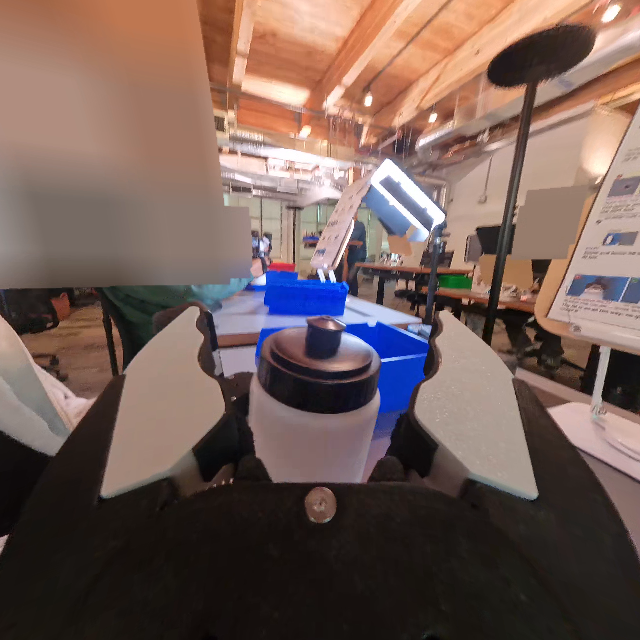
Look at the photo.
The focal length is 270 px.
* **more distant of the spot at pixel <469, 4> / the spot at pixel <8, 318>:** The spot at pixel <469, 4>
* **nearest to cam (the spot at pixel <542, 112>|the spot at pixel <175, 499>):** The spot at pixel <175, 499>
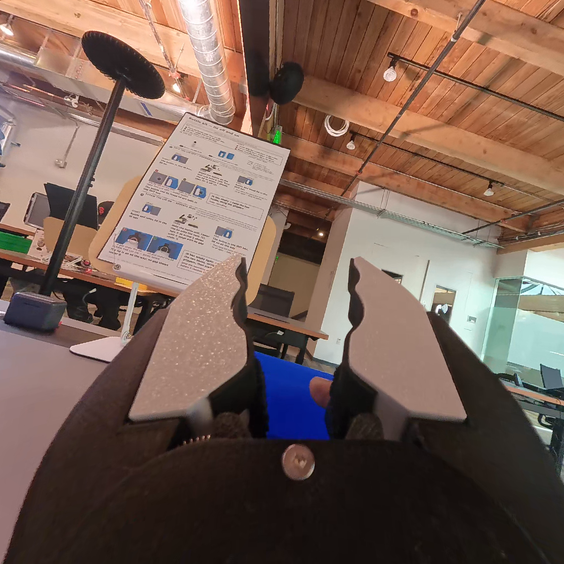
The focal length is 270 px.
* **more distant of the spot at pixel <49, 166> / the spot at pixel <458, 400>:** The spot at pixel <49, 166>
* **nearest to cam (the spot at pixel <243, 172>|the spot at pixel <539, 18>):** The spot at pixel <243, 172>
